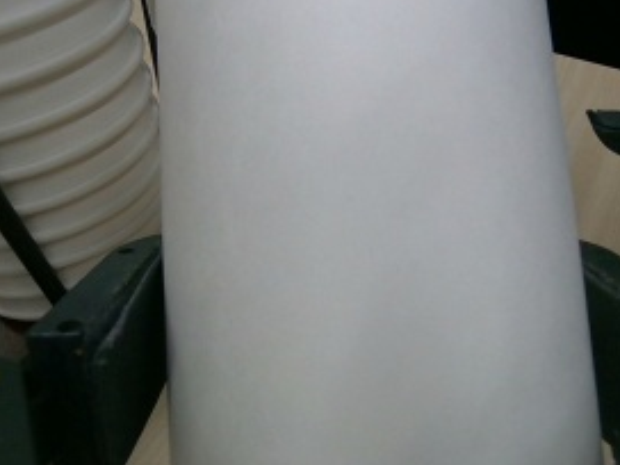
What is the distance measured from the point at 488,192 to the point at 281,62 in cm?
3.1

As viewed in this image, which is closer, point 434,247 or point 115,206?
point 434,247

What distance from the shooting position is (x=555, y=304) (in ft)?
0.21

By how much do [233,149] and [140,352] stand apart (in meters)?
0.04

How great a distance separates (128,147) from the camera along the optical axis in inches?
6.32

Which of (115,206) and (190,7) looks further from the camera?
(115,206)

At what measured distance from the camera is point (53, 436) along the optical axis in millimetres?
67

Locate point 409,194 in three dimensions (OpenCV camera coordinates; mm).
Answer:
(12, -5, 61)

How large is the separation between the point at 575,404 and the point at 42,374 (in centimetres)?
7.1

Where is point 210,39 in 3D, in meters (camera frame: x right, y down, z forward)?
(-0.014, -0.026, 0.068)

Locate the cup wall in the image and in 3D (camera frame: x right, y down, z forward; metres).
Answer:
[368,229], at (0.007, 0.000, 0.061)

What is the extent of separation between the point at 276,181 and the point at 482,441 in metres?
0.04

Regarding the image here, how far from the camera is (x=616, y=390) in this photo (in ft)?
0.23

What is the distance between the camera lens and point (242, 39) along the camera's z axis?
0.07m

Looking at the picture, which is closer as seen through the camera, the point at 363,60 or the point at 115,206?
the point at 363,60

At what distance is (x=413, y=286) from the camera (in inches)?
2.37

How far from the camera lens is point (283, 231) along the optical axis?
0.206 feet

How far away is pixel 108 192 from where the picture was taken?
16.0cm
